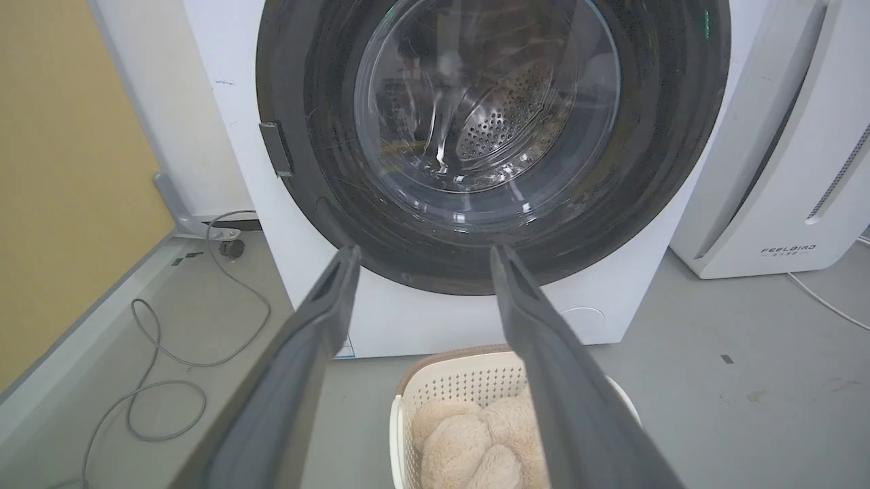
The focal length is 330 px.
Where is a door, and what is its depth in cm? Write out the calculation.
Position in the image: (652, 136)
Opposite edges: (283, 148), (703, 148)
Apparent size = 703 - 283 = 420 px
Real size: about 47.7 cm
Distance from the camera = focal length * real size / apparent size = 330 * 47.7 / 420 = 37.5 cm
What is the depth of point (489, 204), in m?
0.494
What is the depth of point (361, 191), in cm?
43.1
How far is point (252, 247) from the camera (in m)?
1.042
